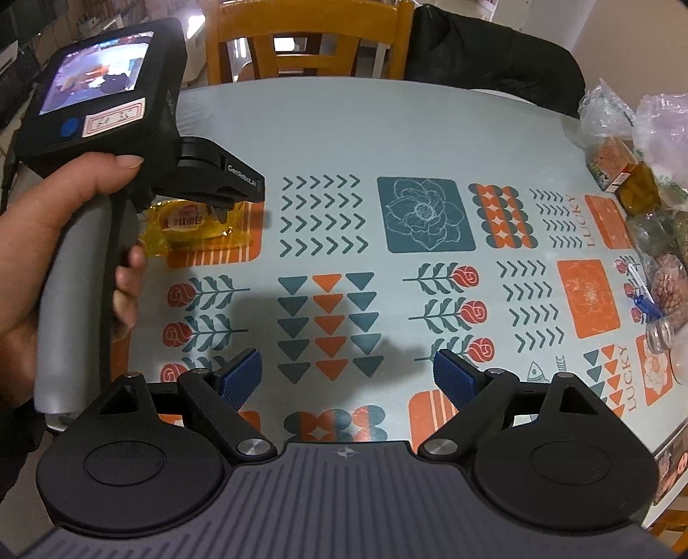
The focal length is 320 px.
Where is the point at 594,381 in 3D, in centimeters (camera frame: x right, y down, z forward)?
(28.5, 12.1, 27.6)

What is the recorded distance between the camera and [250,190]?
20.2cm

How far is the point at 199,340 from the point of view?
26.1cm

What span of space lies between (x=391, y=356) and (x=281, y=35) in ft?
2.119

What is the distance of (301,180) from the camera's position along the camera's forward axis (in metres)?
0.346

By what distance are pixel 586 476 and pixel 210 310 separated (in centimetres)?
29.1

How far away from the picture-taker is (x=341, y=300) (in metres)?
0.291

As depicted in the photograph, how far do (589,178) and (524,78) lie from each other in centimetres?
29.0

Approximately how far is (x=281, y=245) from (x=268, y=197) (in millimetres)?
65

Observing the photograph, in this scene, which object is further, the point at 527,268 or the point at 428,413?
the point at 527,268

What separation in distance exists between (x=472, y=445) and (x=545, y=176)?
1.578 ft

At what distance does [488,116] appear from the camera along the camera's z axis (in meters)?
0.450

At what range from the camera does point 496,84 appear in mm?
537

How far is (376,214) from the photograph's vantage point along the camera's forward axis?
335mm

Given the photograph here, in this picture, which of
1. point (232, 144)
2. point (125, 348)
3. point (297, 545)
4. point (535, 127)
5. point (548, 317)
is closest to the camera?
point (297, 545)

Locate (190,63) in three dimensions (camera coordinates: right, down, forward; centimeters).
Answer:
(-95.3, -129.1, 142.9)

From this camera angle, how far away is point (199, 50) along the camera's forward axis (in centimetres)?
147.6

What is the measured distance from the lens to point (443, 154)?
39.0cm

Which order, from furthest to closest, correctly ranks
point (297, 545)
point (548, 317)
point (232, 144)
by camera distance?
point (232, 144) > point (548, 317) > point (297, 545)

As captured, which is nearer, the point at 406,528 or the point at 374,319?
the point at 406,528

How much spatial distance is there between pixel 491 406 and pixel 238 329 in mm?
240

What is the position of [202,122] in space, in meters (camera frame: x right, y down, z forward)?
(-0.208, -0.221, 0.381)

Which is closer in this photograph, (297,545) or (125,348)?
(297,545)
